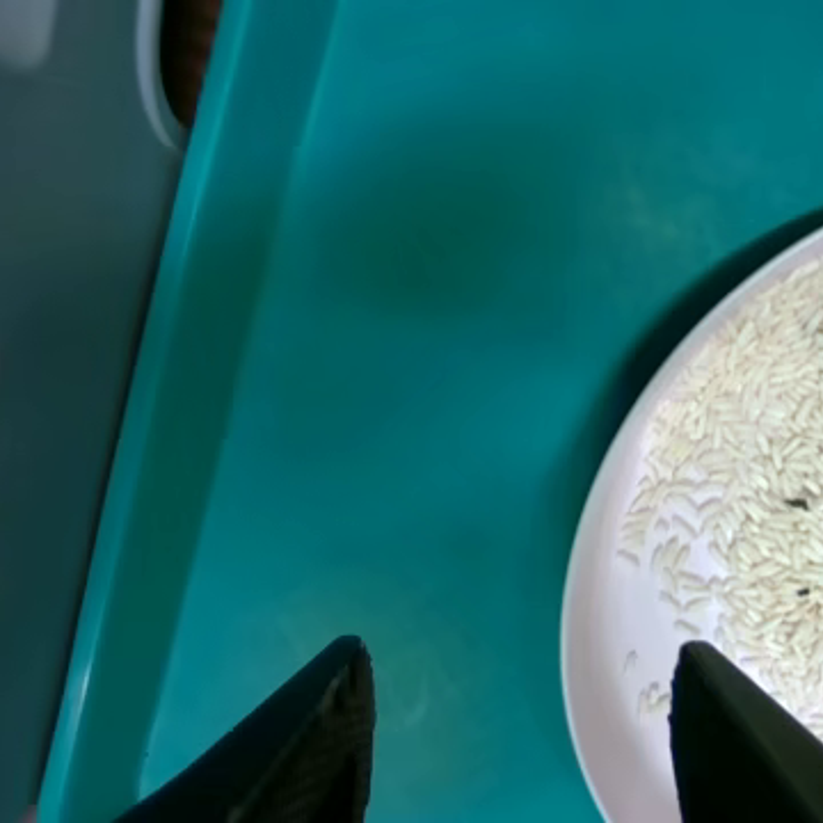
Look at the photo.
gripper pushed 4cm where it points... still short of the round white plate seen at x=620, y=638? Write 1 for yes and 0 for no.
1
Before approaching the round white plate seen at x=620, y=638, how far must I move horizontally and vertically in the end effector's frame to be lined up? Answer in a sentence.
The sideways and vertical offset from the gripper's axis to the round white plate seen at x=620, y=638 is 2.3cm to the right and 4.7cm down.
